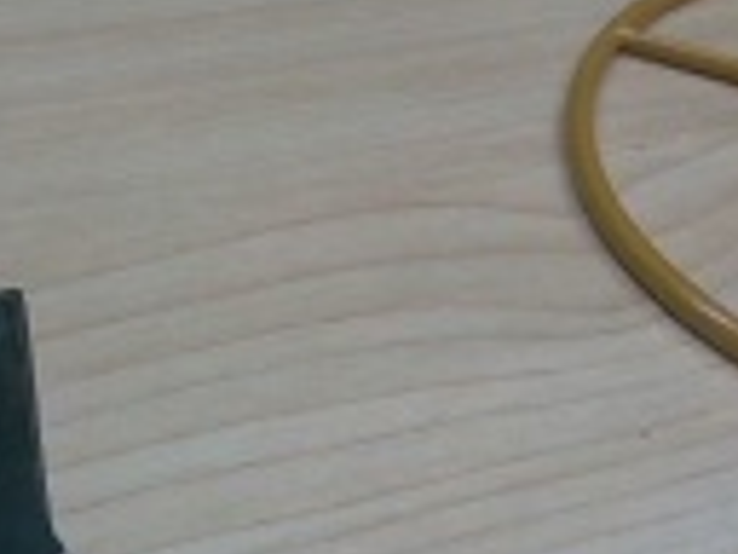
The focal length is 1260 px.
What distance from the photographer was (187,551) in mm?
170

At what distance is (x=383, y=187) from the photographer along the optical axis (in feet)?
0.745

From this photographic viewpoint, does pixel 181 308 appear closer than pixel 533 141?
Yes

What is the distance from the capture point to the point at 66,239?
0.219 m

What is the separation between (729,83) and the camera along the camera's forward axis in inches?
9.78

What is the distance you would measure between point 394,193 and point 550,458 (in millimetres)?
66

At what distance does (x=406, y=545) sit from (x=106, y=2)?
6.22 inches

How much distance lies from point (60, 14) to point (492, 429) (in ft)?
0.479

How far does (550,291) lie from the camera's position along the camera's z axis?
20.4cm

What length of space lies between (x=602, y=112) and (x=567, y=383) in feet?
0.243

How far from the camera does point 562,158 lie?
232mm

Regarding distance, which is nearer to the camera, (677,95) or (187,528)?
(187,528)

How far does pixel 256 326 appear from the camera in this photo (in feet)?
0.660

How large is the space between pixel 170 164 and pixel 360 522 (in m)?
0.089

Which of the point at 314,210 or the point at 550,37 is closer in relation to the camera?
the point at 314,210

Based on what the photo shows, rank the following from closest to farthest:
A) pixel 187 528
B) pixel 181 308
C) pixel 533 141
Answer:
pixel 187 528 → pixel 181 308 → pixel 533 141

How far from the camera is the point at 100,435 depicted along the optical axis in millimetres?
185

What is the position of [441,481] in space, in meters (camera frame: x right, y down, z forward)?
(0.011, 0.029, 0.176)

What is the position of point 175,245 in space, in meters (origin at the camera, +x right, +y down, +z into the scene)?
(-0.032, -0.005, 0.217)

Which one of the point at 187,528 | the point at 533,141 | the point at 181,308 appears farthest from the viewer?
the point at 533,141

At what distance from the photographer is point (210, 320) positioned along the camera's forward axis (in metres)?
0.203

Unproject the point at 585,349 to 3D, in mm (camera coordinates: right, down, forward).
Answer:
(34, 11, 194)

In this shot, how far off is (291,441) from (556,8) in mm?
133
